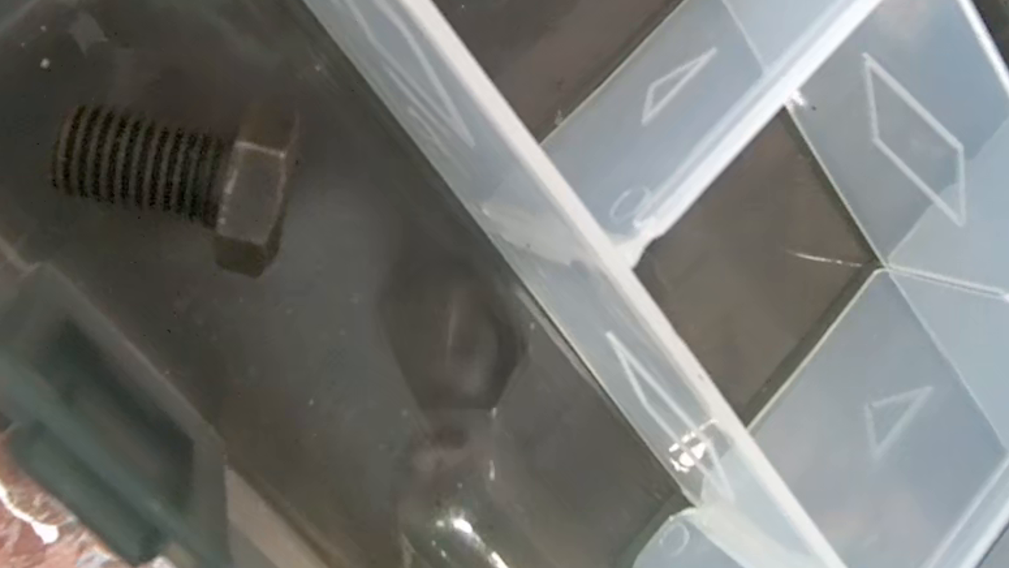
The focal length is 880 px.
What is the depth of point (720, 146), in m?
0.113
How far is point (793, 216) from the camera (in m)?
0.185
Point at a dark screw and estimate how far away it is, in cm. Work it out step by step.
Pixel: (124, 159)
Opposite edges: (54, 150), (285, 194)
Size in the image = sqrt((285 - 54)^2 + (194 - 150)^2) = 235 px
Physical size: about 3.4 cm
Distance = focal length * physical size / size in the image = 880 * 3.4 / 235 = 12.7 cm
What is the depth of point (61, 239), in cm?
13.8
